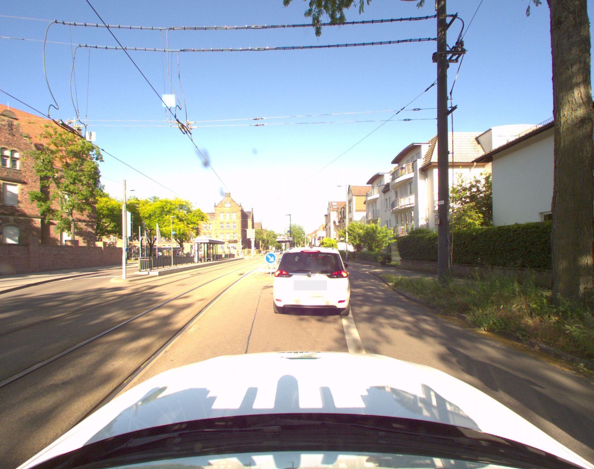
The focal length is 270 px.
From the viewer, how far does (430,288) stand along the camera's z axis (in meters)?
7.71

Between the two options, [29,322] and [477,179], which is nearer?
[29,322]

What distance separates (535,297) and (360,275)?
11.4 metres

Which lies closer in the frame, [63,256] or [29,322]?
[29,322]

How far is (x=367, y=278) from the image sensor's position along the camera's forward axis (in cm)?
1446

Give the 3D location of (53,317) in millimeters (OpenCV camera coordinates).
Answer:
(-6050, 2054, 6551)

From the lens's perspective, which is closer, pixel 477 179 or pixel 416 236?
pixel 416 236

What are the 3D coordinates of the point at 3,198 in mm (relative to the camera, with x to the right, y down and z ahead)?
(-32896, -3948, 30302)

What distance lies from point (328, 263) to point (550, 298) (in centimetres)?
405

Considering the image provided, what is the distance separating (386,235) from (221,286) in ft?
72.5

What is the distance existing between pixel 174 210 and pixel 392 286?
5259cm

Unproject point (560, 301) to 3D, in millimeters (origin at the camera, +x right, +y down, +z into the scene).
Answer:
(4480, 1139, 4562)

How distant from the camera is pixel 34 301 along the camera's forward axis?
8711 millimetres

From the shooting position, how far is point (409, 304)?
25.3 feet

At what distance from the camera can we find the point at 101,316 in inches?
253

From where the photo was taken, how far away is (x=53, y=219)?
3431 centimetres

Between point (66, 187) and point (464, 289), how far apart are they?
40245mm

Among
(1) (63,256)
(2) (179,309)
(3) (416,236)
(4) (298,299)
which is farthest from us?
(1) (63,256)

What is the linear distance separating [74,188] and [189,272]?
2080 centimetres

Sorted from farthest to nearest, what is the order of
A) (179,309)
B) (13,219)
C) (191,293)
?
1. (13,219)
2. (191,293)
3. (179,309)

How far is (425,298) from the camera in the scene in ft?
25.6

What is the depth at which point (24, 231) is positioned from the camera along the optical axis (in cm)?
3130

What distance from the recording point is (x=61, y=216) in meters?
31.7
